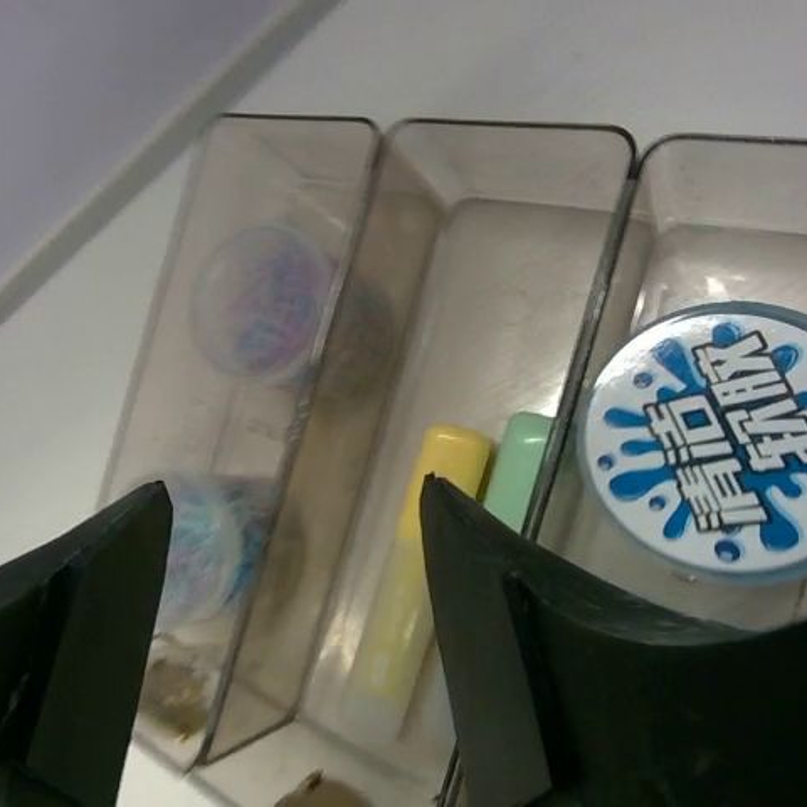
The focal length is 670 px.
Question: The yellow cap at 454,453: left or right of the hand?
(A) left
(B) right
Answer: B

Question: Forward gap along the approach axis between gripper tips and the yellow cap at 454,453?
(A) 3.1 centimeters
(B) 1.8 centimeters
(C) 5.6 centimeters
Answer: C

